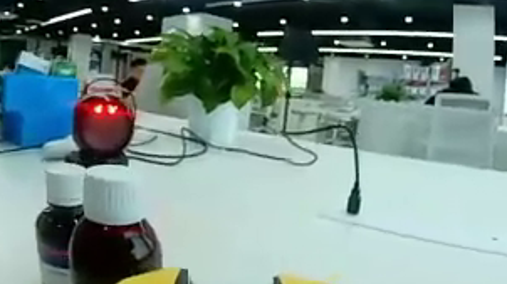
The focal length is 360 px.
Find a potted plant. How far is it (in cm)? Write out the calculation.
Location: (215, 68)
Edge pixels: (174, 32), (245, 106)
Apparent span = sqrt((245 - 174)**2 + (106 - 32)**2) = 103 px
Physical span ~ 27.1 cm
Depth = focal length * physical span / apparent span = 360 * 27.1 / 103 = 94.7 cm
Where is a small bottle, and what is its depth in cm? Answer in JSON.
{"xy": [114, 247], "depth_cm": 14.6}
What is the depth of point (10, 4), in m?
5.249
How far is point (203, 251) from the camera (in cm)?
32.7
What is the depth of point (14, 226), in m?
0.305
